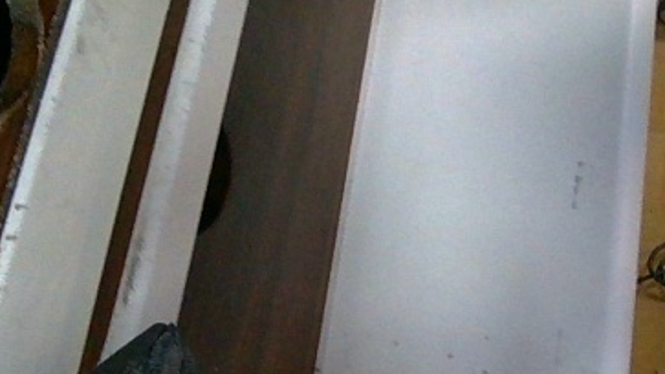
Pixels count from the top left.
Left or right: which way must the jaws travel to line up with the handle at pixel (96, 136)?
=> Left
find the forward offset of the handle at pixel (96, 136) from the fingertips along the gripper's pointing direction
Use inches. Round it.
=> 3 inches
